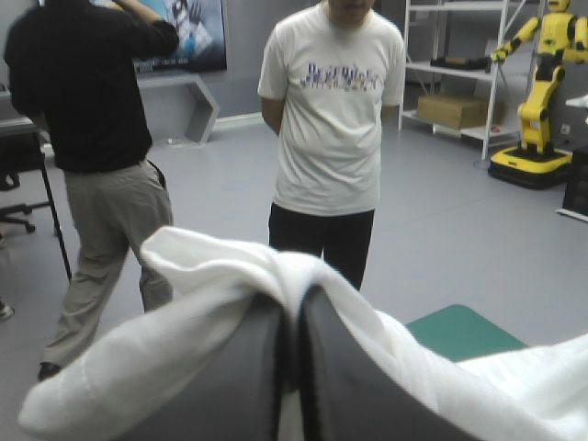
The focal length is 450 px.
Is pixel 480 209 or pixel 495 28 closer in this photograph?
pixel 480 209

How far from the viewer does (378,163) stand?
153.9 cm

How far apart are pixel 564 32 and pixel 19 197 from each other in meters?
4.387

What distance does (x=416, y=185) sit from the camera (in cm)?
381.6

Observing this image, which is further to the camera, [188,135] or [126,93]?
[188,135]

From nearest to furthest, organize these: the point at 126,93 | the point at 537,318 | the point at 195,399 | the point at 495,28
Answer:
the point at 195,399 → the point at 126,93 → the point at 537,318 → the point at 495,28

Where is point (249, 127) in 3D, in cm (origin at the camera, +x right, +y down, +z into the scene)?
(-50.5, -87.7, 562.1)

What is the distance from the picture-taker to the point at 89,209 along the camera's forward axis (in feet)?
5.345

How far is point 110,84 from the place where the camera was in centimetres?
147.7

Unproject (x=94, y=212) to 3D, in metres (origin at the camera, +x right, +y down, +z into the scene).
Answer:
(-0.702, 0.053, 1.637)

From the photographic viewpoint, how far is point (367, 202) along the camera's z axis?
156.7cm

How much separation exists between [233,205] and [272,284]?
349.4 centimetres

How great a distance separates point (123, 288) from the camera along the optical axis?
2607 mm

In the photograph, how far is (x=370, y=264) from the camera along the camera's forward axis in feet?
8.883

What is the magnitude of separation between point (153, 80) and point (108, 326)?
3.058 metres

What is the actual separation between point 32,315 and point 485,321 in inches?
89.60

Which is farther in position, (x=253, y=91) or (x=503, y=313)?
(x=253, y=91)

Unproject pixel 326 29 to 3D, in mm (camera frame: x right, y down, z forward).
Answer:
(104, -481, 1303)

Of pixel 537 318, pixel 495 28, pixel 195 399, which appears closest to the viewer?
pixel 195 399

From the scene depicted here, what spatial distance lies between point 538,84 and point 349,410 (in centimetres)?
410.8

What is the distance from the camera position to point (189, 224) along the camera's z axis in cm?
329.7

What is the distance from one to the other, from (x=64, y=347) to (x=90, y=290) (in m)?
0.247

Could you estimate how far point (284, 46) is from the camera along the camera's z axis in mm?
1349
